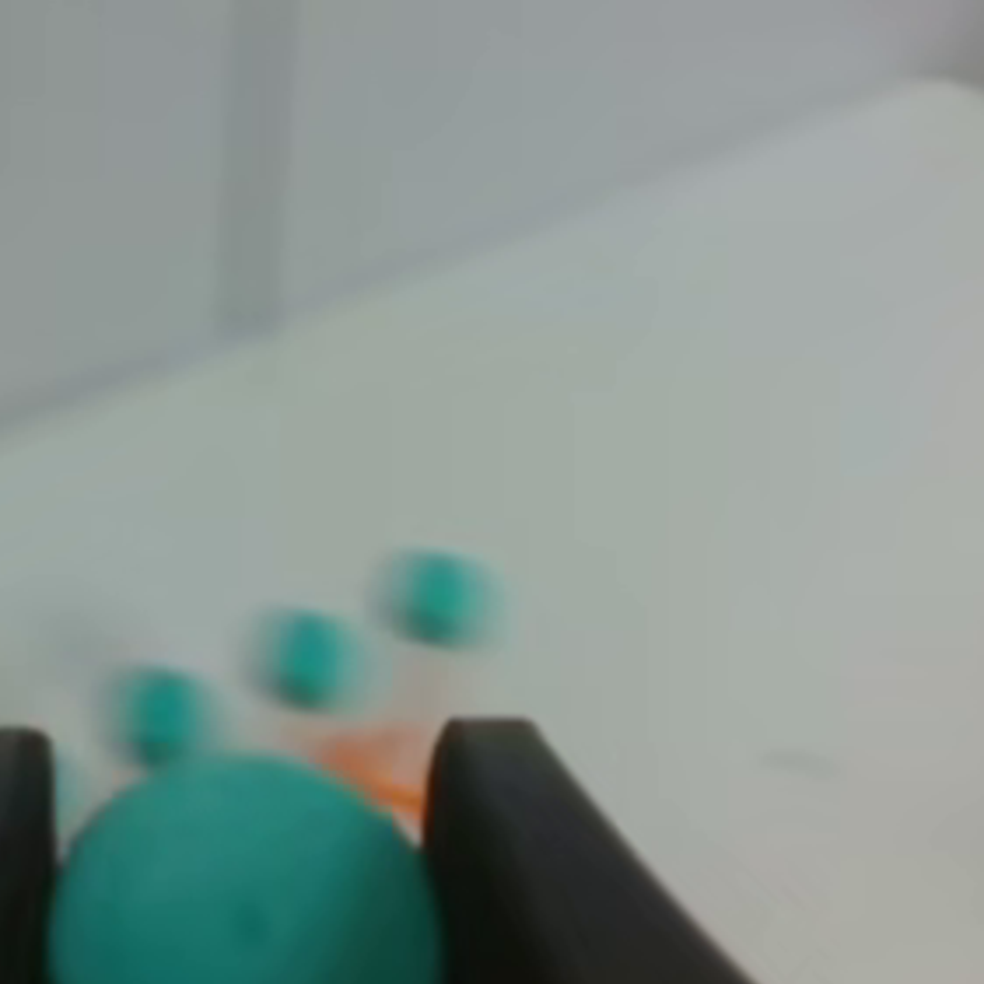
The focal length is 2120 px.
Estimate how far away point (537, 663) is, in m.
0.573
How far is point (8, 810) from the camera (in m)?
0.107
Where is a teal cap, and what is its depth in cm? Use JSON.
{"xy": [243, 964], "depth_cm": 10.5}
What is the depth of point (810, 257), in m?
0.730
